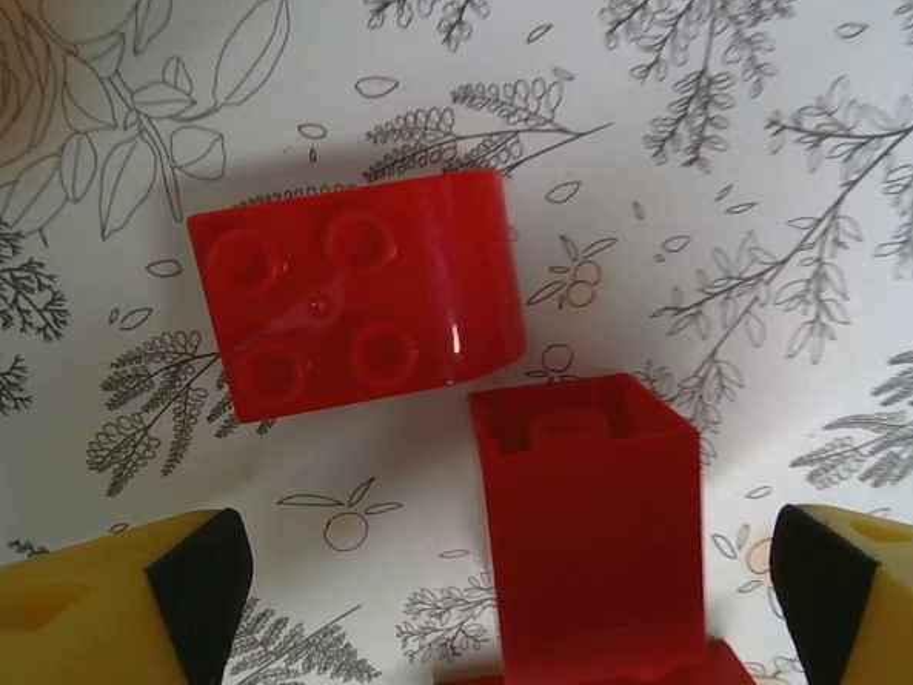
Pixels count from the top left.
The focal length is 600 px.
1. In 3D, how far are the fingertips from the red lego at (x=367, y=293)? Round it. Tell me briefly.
4 centimetres away.
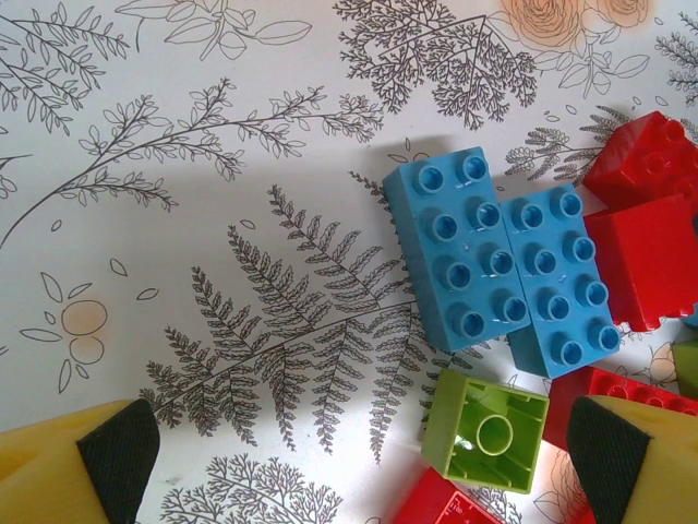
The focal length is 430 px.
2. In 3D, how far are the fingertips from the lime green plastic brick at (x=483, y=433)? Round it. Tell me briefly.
7 centimetres away.
